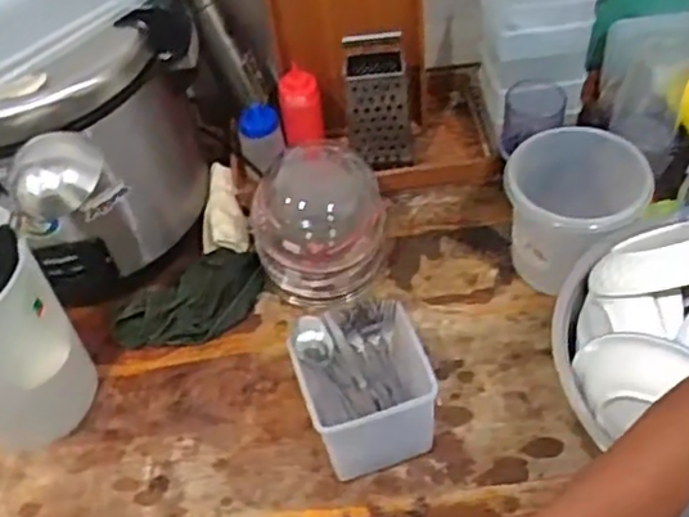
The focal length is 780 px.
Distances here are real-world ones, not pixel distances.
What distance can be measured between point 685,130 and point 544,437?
500 mm

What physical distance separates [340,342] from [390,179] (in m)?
0.382

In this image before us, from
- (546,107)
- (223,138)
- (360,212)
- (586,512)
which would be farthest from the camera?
(223,138)

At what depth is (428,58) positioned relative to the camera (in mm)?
1247

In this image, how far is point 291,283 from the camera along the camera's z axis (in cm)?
103.5

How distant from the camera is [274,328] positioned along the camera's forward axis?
3.507 feet

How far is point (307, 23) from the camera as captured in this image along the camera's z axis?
49.41 inches

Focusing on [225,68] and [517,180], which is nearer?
[517,180]

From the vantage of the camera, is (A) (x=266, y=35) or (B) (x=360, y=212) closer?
(B) (x=360, y=212)

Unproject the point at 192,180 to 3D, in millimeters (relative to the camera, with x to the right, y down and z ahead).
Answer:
(-216, -111, 1114)

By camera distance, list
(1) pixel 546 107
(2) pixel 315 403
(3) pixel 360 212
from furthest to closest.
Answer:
(1) pixel 546 107 → (3) pixel 360 212 → (2) pixel 315 403

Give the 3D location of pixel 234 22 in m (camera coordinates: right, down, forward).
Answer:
(-0.169, -0.362, 1.201)

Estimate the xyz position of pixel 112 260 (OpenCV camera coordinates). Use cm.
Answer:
(-30.6, 0.3, 103.7)

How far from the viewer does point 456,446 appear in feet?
3.052

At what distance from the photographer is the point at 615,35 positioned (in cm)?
116.8

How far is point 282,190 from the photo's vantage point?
100.0cm

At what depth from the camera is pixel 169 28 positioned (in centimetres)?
94.6

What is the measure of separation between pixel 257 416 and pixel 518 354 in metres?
0.342

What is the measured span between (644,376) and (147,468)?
1.912 ft

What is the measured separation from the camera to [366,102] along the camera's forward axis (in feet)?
3.644

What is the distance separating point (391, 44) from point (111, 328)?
54.0 cm

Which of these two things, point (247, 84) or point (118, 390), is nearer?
point (118, 390)

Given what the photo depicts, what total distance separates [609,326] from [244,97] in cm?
69.6
